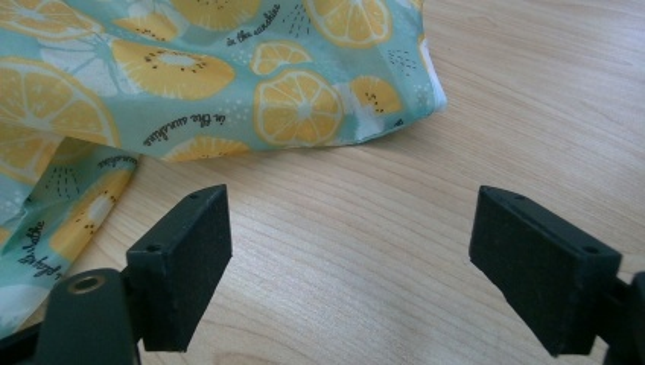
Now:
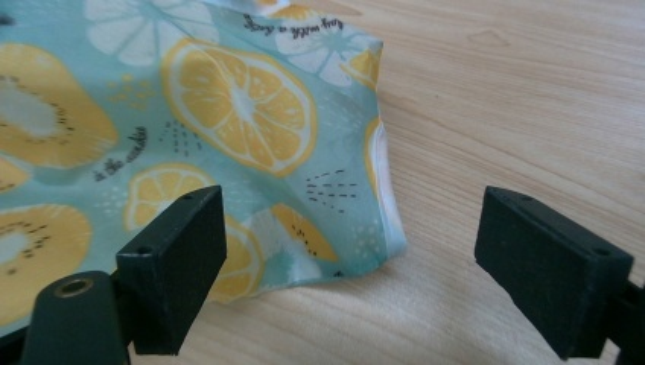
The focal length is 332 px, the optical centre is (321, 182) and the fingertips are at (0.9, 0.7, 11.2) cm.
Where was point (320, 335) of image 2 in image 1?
[378, 173]
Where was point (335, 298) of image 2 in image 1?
[386, 154]
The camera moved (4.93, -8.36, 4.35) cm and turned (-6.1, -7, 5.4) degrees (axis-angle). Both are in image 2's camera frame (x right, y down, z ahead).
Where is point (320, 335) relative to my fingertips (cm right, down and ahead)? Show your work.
In image 1: (378, 173)
Lens distortion: small
Corrected for the turn = (378, 173) rotated by (6.1, 7, -5.4) degrees = (419, 129)
Disparity in y = 129 - 335 = -206 px
Pixels from centre = 129 - 182 = -53 px
Depth = (focal length * move down - pixels from centre * move ahead) / disparity = (332 * (-8.36) - (-53) * 4.35) / (-206) = (-2775.52 - (-230.55)) / (-206) = -2544.97 / (-206) = 12.4 cm
Right of the camera = (x - centre x) * depth / focal length = (320 - 321) * 12.4 / 332 = 0.0 cm
Down from the camera = (y - centre y) * depth / focal length = (335 - 182) * 12.4 / 332 = 5.7 cm
Offset = (right, down, depth) - fingertips = (0.0, 5.7, 12.4) - (0.9, 0.7, 11.2) = (-0.9, 5.0, 1.2) cm
Would the fingertips close on that exact spot? no
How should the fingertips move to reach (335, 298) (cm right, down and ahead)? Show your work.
In image 1: (386, 154)
Lens distortion: small
Corrected for the turn = (386, 154) rotated by (6.1, 7, -5.4) degrees = (426, 108)
Disparity in y = 108 - 298 = -190 px
Pixels from centre = 108 - 182 = -74 px
Depth = (focal length * move down - pixels from centre * move ahead) / disparity = (332 * (-8.36) - (-74) * 4.35) / (-190) = (-2775.52 - (-321.9)) / (-190) = -2453.62 / (-190) = 12.9 cm
Right of the camera = (x - centre x) * depth / focal length = (335 - 321) * 12.9 / 332 = 0.5 cm
Down from the camera = (y - centre y) * depth / focal length = (298 - 182) * 12.9 / 332 = 4.5 cm
Offset = (right, down, depth) - fingertips = (0.5, 4.5, 12.9) - (0.9, 0.7, 11.2) = (-0.4, 3.8, 1.7) cm
Would the fingertips close on that exact spot? no
